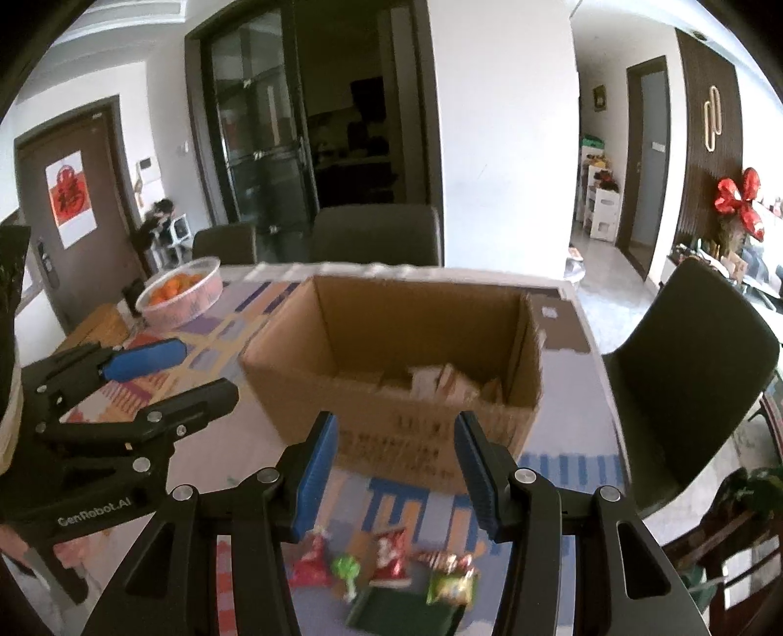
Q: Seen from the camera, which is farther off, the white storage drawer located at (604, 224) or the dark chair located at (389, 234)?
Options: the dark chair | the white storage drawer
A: the white storage drawer
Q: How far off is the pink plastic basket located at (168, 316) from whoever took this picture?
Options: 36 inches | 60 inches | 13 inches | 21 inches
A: 21 inches
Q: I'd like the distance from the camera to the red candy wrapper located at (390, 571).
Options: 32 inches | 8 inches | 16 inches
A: 8 inches
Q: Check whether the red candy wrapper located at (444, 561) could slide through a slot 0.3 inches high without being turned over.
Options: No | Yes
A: No
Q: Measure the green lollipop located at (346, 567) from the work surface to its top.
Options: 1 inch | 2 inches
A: 1 inch
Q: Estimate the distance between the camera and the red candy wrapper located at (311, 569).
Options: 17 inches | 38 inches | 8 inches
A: 8 inches
